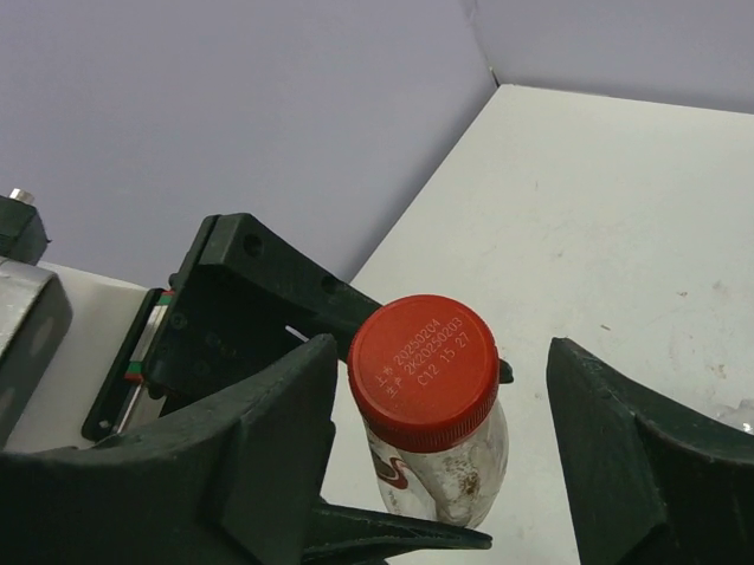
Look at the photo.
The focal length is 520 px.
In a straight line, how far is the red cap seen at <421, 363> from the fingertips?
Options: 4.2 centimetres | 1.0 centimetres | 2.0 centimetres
2.0 centimetres
